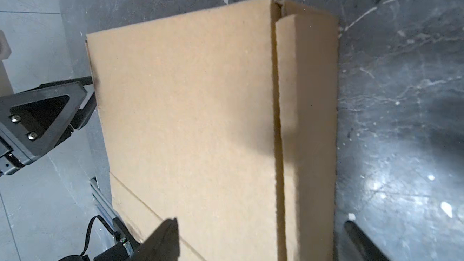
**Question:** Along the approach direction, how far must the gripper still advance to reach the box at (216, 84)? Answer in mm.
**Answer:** 55 mm

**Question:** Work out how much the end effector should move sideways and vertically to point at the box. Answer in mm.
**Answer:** left 21 mm, up 35 mm

